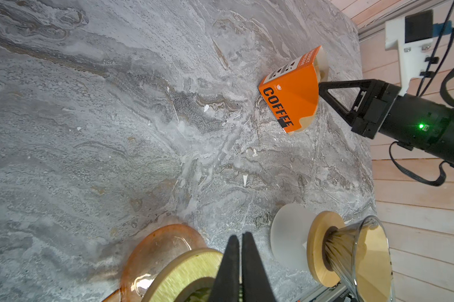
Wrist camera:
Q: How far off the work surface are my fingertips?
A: I'd estimate 196 millimetres.
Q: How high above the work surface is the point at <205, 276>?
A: It's 101 millimetres up.
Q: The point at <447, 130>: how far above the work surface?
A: Its height is 239 millimetres.
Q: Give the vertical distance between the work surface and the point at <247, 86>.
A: It's 0 millimetres up.
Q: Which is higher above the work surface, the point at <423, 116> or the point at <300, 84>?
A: The point at <423, 116> is higher.
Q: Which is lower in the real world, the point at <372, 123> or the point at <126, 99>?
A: It's the point at <126, 99>.
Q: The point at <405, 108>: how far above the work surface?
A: It's 208 millimetres up.
